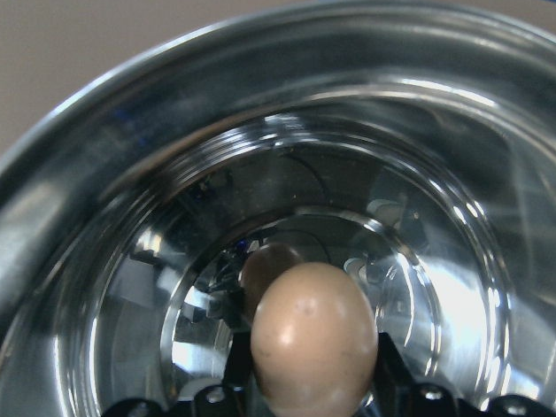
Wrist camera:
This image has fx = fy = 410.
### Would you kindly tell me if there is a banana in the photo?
No, there isn't.

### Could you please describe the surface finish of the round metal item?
It has a shiny, reflective finish with circular ridges.

### What depth does the camera see the egg at pixel [313, 341] at? Spell it out.
twelve centimetres

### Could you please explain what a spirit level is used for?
A spirit level is used to check whether a surface is perfectly horizontal or vertical.

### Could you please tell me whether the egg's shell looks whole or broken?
The shell looks whole.

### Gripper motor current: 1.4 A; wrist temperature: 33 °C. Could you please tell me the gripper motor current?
The gripper motor current is 1.4 A.

